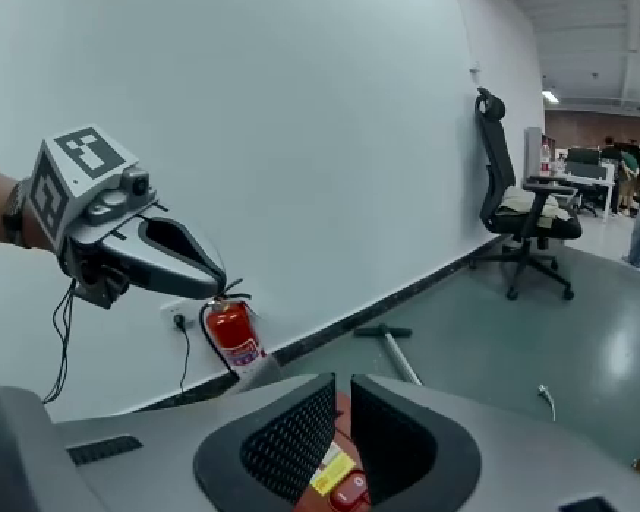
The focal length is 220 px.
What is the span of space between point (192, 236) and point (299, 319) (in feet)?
2.483

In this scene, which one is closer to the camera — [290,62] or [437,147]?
[290,62]

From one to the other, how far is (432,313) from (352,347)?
46.5 centimetres

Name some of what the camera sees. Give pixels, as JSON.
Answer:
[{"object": "switch", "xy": [344, 495]}]

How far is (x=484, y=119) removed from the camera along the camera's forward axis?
956mm

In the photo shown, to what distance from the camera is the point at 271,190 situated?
71.5cm

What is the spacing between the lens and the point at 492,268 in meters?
1.307

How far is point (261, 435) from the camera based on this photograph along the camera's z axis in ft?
0.218

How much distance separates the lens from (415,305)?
3.701 feet

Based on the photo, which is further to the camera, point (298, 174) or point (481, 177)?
point (481, 177)

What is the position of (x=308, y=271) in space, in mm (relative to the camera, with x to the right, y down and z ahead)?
(-46, 60, 855)

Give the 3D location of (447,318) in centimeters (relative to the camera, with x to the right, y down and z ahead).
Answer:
(64.1, 31.4, 98.5)

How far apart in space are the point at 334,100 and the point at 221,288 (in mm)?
799

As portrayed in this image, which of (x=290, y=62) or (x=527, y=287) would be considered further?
(x=527, y=287)

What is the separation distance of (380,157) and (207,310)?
0.861m

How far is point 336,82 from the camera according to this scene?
0.689 metres

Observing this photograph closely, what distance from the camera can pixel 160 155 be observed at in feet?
1.777

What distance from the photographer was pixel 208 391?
765 millimetres
